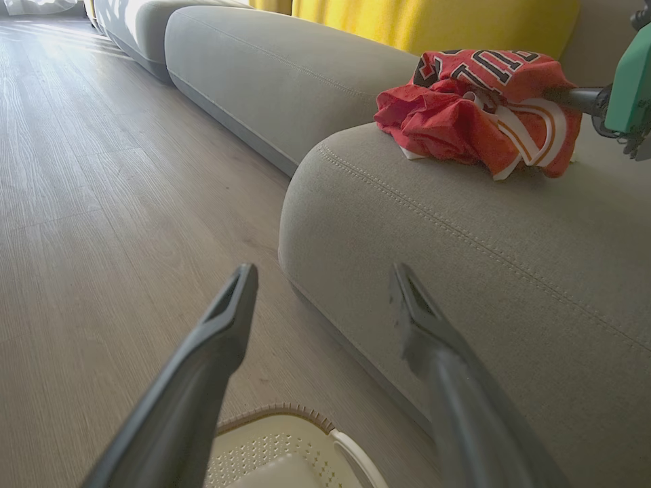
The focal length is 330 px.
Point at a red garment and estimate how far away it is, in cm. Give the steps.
Pixel: (510, 129)
Opposite edges: (377, 112), (581, 116)
Size in pixels = √((581 - 377)² + (116 - 112)²) = 204 px
Physical size ≈ 22.9 cm
Depth = focal length × physical size / size in pixels = 330 × 22.9 / 204 = 37.0 cm
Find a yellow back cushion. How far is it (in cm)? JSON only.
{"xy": [420, 26], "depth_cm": 110.8}
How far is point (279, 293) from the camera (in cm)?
67.1
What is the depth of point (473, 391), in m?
0.069
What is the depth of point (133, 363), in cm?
51.6
